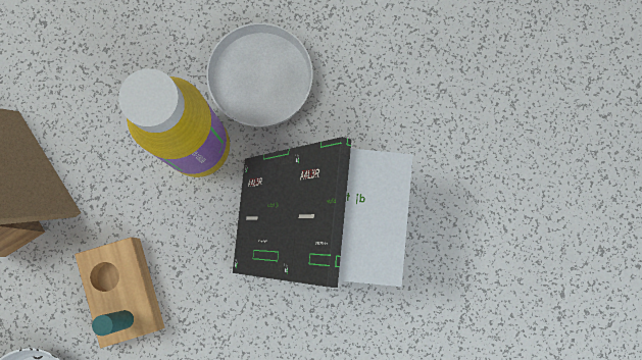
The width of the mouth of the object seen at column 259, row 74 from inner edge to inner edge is 71 mm.
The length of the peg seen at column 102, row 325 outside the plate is 37 mm.
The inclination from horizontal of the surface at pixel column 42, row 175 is 74°.
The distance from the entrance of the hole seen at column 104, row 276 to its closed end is 12 mm.
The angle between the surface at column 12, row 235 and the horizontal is 90°.
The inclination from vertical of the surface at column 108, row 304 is 90°.
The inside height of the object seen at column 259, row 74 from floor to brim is 10 mm.
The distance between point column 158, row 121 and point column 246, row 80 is 125 mm.
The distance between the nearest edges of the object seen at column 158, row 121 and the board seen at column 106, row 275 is 53 mm.
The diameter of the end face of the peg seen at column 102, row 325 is 12 mm.
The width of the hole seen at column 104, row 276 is 19 mm.
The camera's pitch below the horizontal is 81°.
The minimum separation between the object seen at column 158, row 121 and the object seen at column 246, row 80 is 5 mm.
